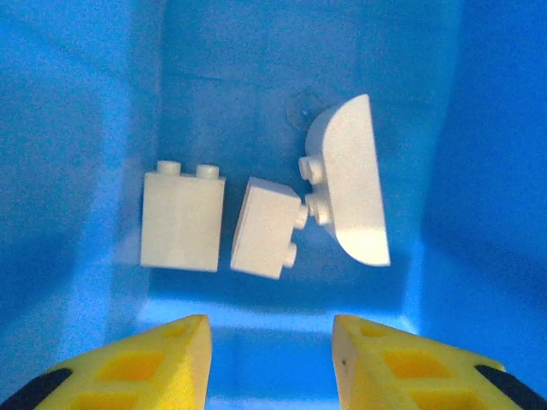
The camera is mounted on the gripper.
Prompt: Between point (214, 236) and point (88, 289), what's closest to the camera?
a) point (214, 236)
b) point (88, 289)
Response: b) point (88, 289)

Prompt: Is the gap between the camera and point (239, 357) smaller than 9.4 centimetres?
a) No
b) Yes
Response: a) No

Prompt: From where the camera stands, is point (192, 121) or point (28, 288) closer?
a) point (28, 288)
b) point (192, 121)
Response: a) point (28, 288)

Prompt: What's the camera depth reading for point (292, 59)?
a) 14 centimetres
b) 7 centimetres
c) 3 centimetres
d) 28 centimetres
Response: a) 14 centimetres

